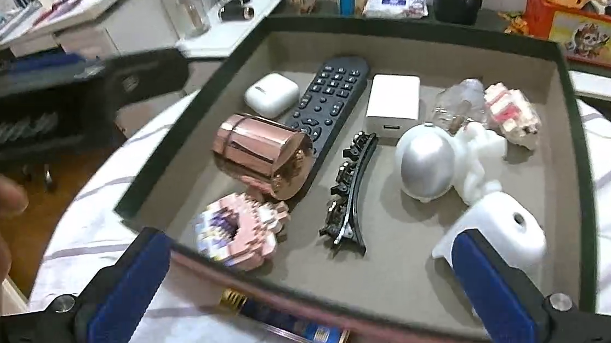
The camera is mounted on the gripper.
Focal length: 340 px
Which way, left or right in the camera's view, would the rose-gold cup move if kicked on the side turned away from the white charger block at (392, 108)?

right

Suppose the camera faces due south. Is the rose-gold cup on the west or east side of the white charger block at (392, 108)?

east

